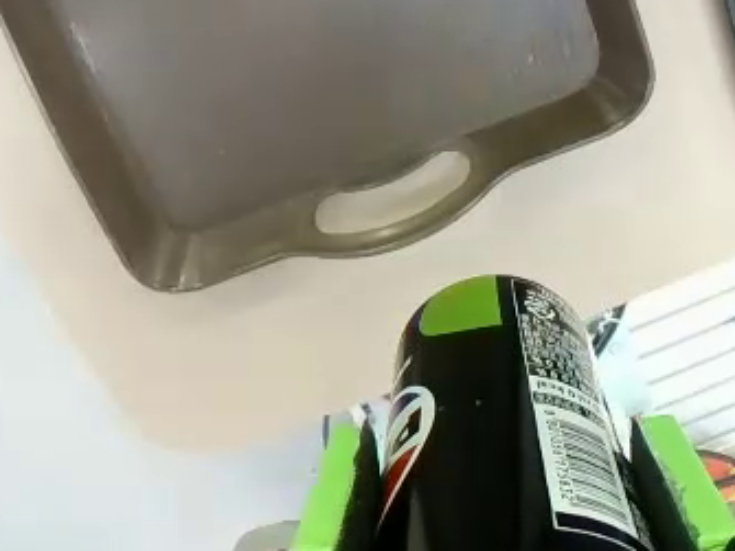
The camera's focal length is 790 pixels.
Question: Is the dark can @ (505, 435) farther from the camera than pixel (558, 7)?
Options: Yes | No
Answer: No

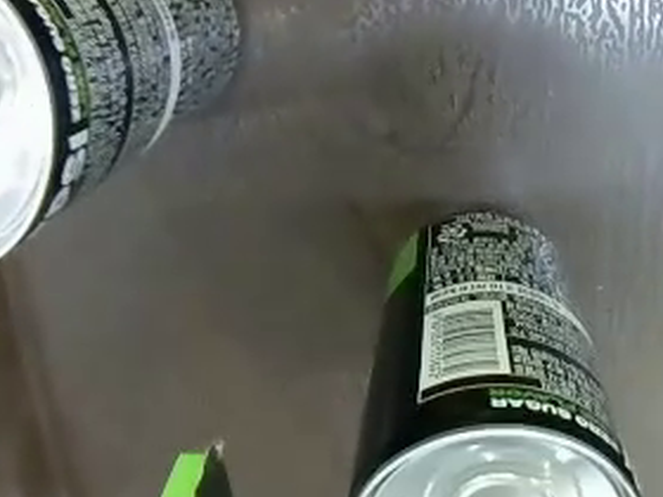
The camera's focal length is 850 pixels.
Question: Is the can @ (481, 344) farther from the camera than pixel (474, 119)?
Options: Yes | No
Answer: No

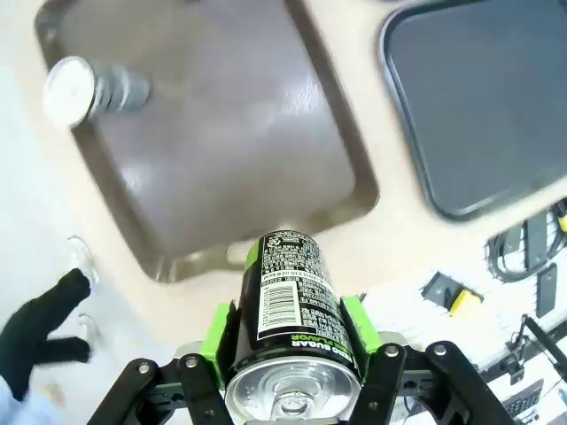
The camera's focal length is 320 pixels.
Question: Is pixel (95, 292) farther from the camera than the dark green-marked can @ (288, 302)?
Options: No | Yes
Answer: Yes

